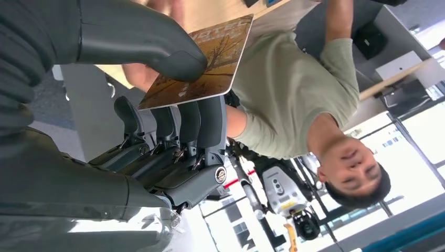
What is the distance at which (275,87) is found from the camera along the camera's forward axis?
0.721m

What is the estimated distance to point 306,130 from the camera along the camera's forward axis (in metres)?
0.697

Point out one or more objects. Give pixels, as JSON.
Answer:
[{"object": "orange-brown printed card", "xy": [214, 63]}]

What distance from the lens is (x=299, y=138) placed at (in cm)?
71.0

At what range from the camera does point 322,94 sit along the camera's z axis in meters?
0.696

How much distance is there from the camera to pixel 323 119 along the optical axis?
68.1 cm
